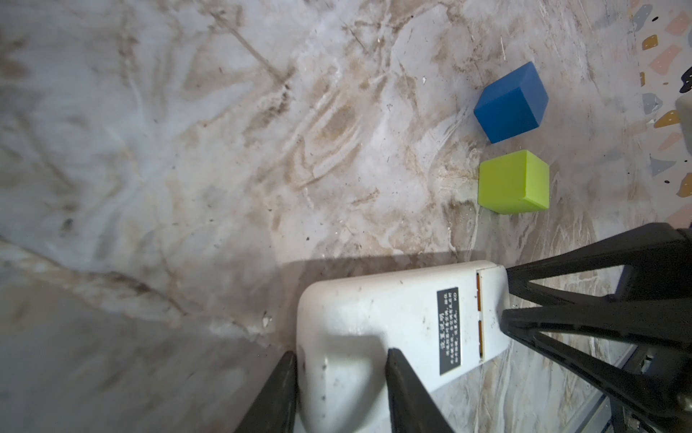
(1) Which side of the frame, right or left, holds the green cube at <515, 175>?
Solution: right
(2) If the photo were a map with north at the top, would the green cube at <515, 175> be south of the solid blue cube at <513, 103>?
Solution: yes
(3) Zoomed in at the bottom of this image and scrolling up, which of the solid blue cube at <513, 103> or the green cube at <515, 175> comes into view first?
Solution: the green cube
(4) Of the left or right border of the picture, which does the solid blue cube at <513, 103> sit nearer to?
Solution: right
